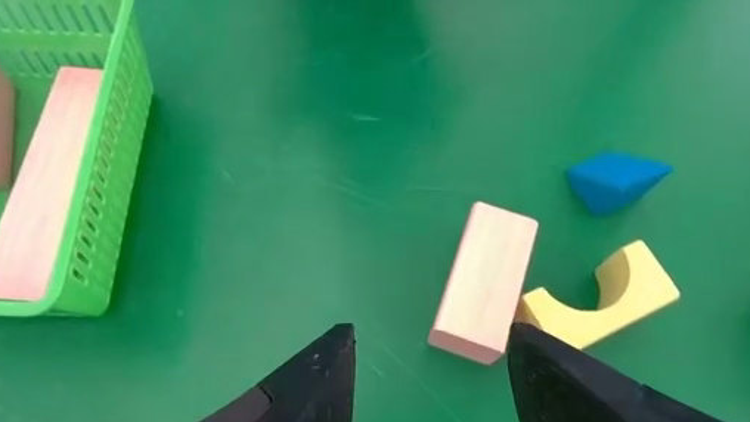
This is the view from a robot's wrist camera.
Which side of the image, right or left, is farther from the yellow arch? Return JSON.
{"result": "left"}
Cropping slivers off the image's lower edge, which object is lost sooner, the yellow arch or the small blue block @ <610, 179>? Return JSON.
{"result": "the yellow arch"}
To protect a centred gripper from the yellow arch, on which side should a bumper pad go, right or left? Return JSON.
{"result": "right"}
